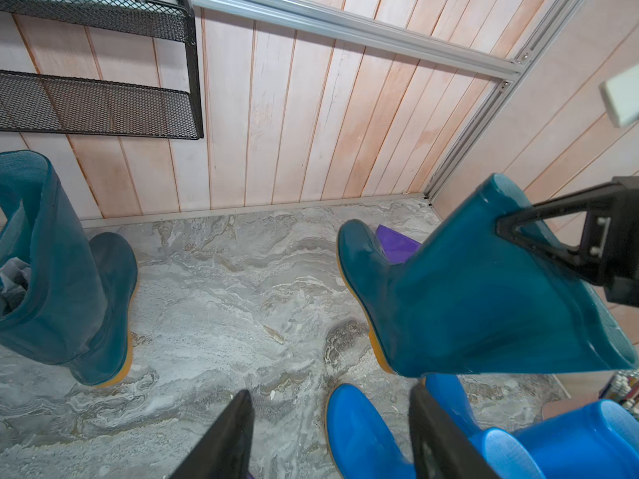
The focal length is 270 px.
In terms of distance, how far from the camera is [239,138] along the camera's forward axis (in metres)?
0.528

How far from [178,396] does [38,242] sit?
0.279 m

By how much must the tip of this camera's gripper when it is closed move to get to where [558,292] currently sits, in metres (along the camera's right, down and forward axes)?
(0.189, -0.012, 0.112)

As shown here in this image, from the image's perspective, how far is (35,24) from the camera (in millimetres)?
336

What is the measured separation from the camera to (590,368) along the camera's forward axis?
0.191 meters

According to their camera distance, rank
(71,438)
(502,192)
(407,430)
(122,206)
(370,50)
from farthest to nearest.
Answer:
(122,206) → (370,50) → (407,430) → (71,438) → (502,192)

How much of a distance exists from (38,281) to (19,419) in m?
0.279

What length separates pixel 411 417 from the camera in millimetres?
88

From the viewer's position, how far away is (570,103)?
569mm

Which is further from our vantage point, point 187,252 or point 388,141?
point 388,141

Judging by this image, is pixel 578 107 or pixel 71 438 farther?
pixel 578 107

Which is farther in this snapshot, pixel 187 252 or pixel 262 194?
pixel 262 194

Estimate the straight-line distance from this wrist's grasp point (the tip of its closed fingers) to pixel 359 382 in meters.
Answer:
0.427

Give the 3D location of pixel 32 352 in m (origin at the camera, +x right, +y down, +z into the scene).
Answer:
(-0.237, 0.088, 0.231)

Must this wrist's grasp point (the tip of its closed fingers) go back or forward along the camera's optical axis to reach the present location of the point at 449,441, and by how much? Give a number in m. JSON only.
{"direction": "back", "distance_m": 0.029}

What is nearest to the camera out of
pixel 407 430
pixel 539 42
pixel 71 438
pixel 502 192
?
pixel 502 192

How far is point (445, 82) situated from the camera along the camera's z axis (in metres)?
0.614

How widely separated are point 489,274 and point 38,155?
41.9 cm

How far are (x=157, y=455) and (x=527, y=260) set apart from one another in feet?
1.562

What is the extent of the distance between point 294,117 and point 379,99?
196 millimetres

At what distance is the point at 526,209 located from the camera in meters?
0.214

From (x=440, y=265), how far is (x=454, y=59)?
19.22 inches

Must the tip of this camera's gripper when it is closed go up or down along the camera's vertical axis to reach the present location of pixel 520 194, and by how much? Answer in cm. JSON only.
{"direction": "up", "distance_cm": 8.9}

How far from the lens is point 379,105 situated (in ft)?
1.955

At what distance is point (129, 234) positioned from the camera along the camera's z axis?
523 millimetres

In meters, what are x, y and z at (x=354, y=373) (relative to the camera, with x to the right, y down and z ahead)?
(0.064, 0.227, 0.478)

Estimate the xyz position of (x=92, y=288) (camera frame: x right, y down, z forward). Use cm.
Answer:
(-23.7, 4.8, 29.1)
